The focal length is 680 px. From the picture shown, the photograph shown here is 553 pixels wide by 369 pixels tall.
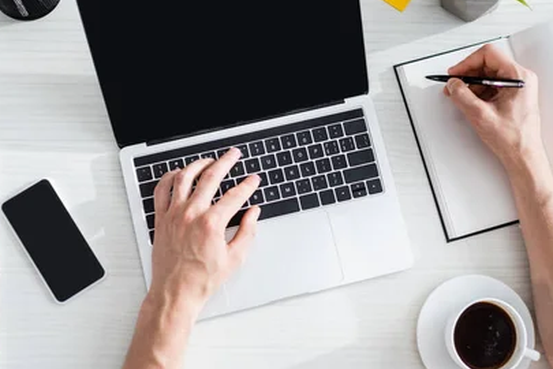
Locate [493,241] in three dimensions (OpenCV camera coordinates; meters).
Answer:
(0.32, 0.08, 1.00)

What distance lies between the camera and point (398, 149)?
3.33 feet

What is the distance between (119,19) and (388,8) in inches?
16.2

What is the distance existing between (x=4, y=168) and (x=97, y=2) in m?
0.29

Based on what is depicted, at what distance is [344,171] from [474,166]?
0.20m

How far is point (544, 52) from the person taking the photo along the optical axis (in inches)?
39.0

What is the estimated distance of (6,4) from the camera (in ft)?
3.18

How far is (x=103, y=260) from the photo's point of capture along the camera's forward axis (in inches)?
38.6

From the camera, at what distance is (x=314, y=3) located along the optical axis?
92 centimetres

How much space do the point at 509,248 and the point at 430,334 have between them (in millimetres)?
177

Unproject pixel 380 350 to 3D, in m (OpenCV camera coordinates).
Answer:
(0.15, 0.24, 0.97)

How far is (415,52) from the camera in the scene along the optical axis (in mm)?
1040

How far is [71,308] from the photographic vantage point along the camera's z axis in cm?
97

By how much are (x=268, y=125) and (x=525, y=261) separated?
0.43m

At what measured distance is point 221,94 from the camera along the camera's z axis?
96 cm

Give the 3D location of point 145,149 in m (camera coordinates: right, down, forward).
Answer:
(-0.19, -0.05, 0.98)

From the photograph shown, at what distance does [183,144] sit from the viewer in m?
0.98

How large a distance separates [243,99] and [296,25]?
127mm
